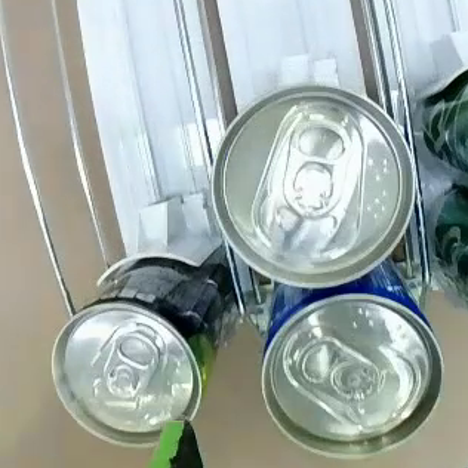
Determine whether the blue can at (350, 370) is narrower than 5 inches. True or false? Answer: True
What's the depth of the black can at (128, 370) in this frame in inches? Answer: 6.4 inches
